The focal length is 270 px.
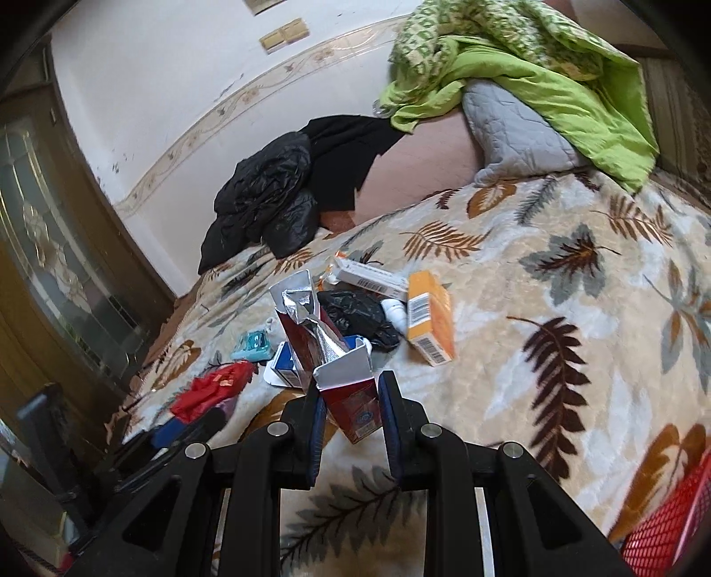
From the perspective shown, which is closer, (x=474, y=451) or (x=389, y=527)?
(x=474, y=451)

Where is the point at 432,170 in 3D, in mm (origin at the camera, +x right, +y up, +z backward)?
(205, 343, -603)

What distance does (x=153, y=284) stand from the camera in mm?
1028

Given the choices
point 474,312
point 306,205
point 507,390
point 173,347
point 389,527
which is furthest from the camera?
point 306,205

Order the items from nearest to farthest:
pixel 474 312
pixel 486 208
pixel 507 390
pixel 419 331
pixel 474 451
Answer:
pixel 474 451 < pixel 507 390 < pixel 419 331 < pixel 474 312 < pixel 486 208

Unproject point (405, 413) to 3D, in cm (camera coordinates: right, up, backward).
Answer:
(1.8, -3.6, -8.6)

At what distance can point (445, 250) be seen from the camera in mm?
383

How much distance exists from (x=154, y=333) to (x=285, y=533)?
1144mm

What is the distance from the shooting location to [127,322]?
2.849 ft

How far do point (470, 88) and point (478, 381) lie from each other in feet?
2.314

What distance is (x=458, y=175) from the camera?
0.598 meters

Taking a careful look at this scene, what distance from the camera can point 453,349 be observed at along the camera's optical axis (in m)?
0.250

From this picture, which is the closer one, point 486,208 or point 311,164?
point 486,208

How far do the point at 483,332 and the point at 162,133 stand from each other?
127.5cm

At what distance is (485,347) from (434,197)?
0.471 m

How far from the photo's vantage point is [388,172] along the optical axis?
624 millimetres

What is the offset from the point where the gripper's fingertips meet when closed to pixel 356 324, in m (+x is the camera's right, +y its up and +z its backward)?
(0.005, 0.019, -0.142)

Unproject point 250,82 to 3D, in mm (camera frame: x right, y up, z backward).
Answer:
(-356, 801, -675)

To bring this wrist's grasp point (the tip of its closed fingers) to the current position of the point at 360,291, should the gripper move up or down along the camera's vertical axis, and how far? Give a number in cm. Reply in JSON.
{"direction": "up", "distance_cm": 5.4}

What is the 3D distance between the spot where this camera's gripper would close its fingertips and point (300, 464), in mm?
63

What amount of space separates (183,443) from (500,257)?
0.389 m

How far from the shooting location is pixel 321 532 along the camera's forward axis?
15.9 cm

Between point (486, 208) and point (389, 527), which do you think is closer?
point (389, 527)

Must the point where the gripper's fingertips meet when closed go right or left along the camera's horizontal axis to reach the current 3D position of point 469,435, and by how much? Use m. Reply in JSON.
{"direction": "right", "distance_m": 0.089}

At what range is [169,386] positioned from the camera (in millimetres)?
439

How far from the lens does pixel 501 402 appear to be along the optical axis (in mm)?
182

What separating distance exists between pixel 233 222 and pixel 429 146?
1.900 feet
